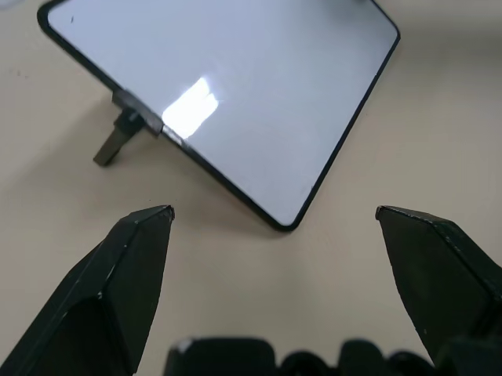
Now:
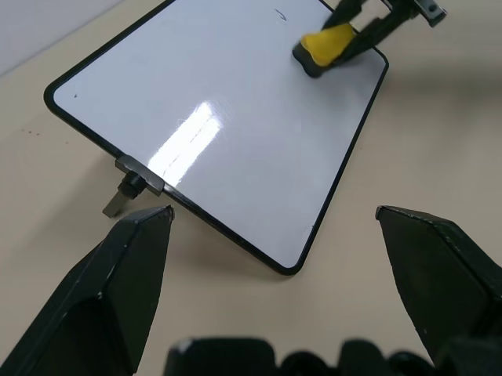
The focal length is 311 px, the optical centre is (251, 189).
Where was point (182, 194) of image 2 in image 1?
[181, 138]
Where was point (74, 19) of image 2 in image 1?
out of view
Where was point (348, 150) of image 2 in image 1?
[354, 115]
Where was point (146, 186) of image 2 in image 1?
[144, 124]
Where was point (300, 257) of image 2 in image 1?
[297, 215]
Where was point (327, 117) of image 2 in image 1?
[335, 79]
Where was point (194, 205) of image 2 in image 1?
[193, 151]
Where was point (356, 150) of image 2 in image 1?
[361, 117]
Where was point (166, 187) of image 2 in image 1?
[165, 129]
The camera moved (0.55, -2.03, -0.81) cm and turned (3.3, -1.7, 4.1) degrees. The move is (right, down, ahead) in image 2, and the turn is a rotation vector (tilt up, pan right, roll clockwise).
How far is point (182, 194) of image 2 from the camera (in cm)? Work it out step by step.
Match in image 1: (181, 138)
Lens distortion: small
Without the rotation = (181, 138) rotated by (-3.3, 1.7, -4.1) degrees = (188, 161)
Shift in y = 161 − 194 = -33 px
Pixels from centre = 161 − 189 = -28 px
Depth = (focal length × move down − pixels from centre × move ahead) / shift = (311 × (-2.03) − (-28) × (-0.81)) / (-33) = (-631.33 − 22.68) / (-33) = -654.01 / (-33) = 19.8 cm
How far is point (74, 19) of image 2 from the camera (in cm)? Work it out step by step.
Match in image 1: out of view, so can't triangulate
Depth by eye ≈ 44.1 cm
